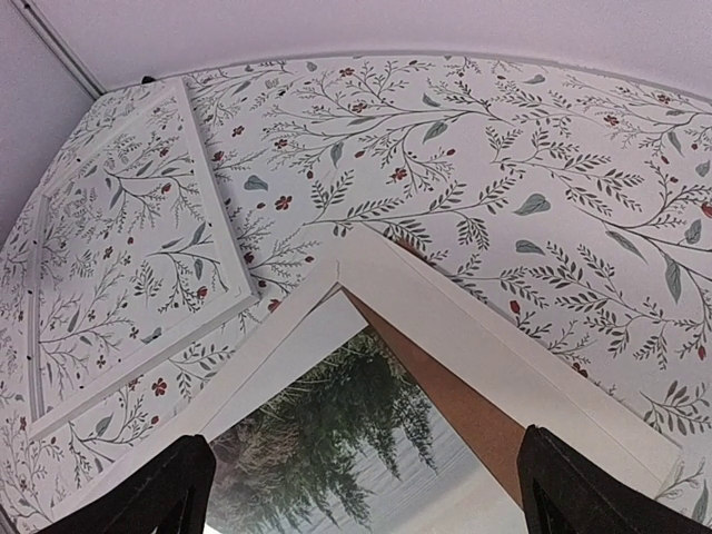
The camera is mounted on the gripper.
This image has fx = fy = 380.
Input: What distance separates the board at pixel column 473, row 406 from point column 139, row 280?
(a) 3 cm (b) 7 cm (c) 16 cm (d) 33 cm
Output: d
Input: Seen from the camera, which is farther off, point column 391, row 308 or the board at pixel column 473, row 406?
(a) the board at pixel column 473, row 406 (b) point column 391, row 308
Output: b
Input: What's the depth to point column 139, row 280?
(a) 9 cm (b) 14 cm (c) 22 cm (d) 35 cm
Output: d
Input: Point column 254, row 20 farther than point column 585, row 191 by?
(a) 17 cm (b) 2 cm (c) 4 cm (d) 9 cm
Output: a
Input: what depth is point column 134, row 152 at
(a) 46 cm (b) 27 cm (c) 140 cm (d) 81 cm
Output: a
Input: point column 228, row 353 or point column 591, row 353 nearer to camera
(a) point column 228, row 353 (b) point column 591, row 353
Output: b
